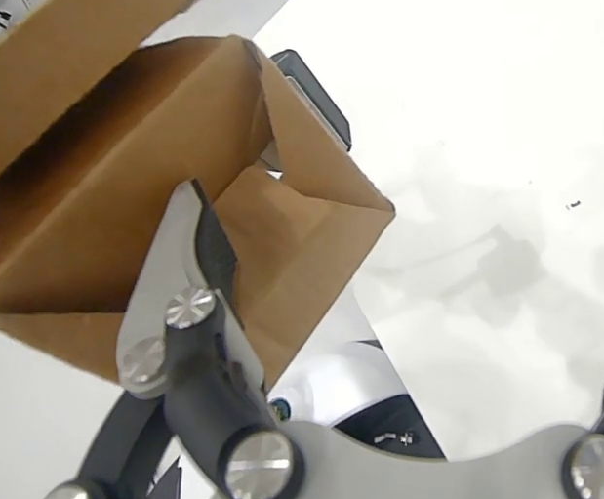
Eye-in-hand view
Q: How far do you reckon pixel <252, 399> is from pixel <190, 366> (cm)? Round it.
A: 1 cm
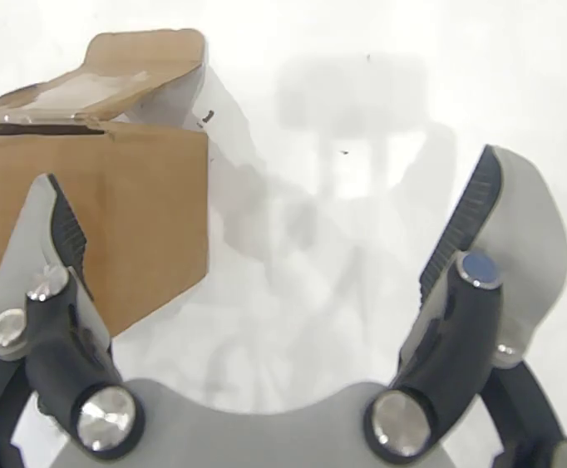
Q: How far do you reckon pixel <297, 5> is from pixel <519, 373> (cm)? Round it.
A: 18 cm
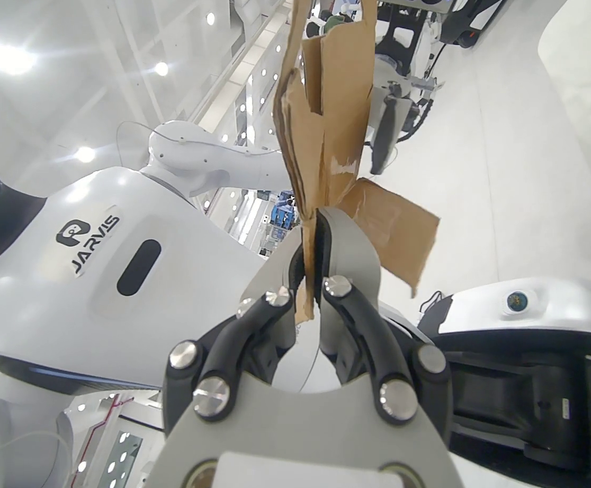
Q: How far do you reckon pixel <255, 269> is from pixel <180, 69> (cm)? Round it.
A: 622 cm
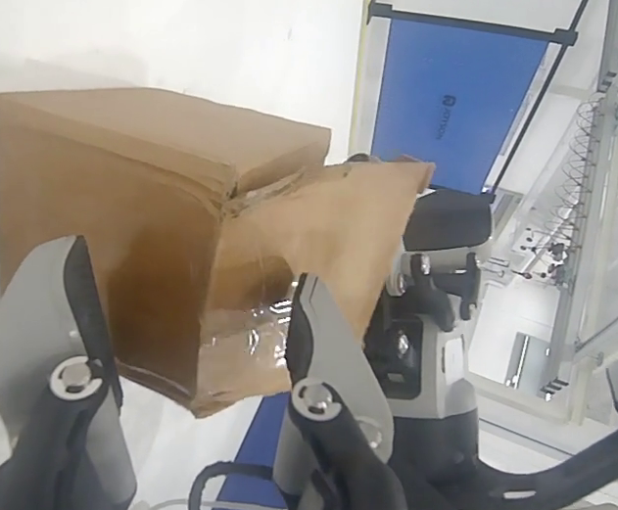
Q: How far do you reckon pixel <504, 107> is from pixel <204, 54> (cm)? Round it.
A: 369 cm
